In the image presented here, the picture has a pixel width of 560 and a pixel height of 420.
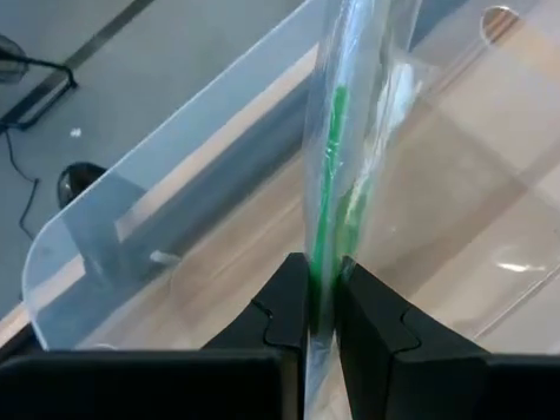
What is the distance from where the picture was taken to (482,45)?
0.649 feet

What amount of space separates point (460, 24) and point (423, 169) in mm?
85

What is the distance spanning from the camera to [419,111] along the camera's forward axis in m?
0.197

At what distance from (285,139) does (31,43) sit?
1.865m

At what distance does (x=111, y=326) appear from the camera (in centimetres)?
20.4

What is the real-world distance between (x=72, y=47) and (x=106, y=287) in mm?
1672

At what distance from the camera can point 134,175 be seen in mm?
174

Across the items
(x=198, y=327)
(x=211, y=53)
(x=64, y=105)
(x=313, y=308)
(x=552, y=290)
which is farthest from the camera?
(x=64, y=105)

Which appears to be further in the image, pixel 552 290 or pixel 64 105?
pixel 64 105

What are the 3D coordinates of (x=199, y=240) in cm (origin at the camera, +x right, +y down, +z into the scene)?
(-4.3, 1.6, 20.5)

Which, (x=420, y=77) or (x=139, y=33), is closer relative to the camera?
(x=420, y=77)

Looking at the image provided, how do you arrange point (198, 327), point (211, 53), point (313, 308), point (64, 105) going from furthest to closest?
point (64, 105) > point (211, 53) > point (198, 327) > point (313, 308)

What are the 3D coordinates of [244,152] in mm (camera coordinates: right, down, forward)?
(-18, -29, 194)

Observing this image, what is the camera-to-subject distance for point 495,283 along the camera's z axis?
16.7cm

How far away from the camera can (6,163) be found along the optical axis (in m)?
1.450

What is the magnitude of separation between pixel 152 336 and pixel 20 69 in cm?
147.7

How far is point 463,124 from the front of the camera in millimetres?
190

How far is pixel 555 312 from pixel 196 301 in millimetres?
165

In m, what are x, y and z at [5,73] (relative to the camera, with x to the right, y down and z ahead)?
(-0.946, -0.469, 1.319)

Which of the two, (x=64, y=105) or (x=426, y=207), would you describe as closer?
(x=426, y=207)

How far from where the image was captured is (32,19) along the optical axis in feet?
5.367

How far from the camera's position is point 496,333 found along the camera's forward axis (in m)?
0.162

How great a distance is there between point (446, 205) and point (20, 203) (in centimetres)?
157.3
